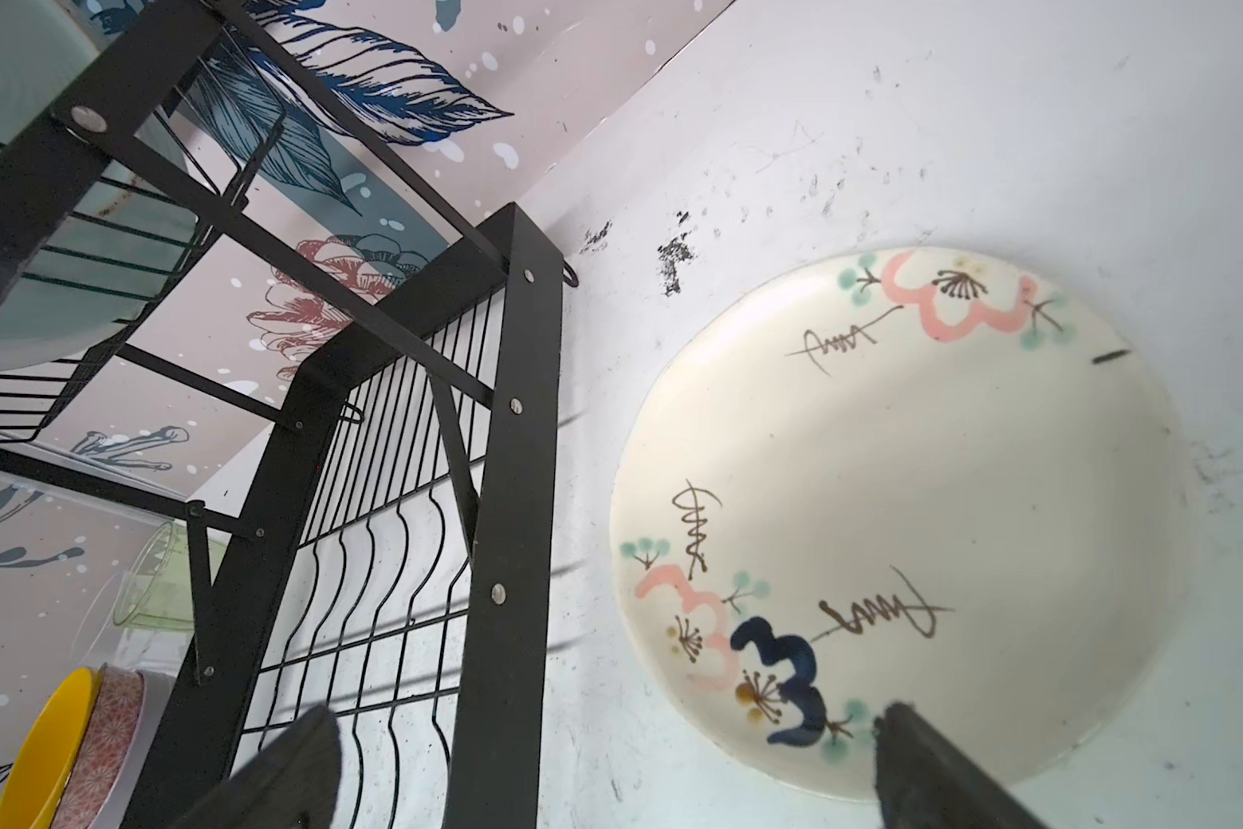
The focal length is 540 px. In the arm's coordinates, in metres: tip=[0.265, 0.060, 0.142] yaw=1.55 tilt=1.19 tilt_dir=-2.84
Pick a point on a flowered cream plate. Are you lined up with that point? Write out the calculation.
Flowered cream plate: at (898, 516)
Spot straight below the gripper: (817, 770)
Offset right in the picture ≈ 0.043 m
Offset up in the picture ≈ 0.072 m
Picture right, in the arm's axes = (cos(yaw), sin(yaw)) = (cos(1.55), sin(1.55)) = (0.021, 1.000)
Picture up, in the arm's axes = (-sin(yaw), cos(yaw)) = (-1.000, 0.021)
Move = offset right × picture right + offset up × picture up = 0.043 × (0.021, 1.000) + 0.072 × (-1.000, 0.021) = (-0.071, 0.045) m
Target = tip + move = (0.265, 0.060) + (-0.071, 0.045) = (0.194, 0.105) m
Length of the move = √((-0.071)² + 0.045²) = 0.084 m
Lined up (within 0.02 m)? 0.084 ≥ 0.02, so no
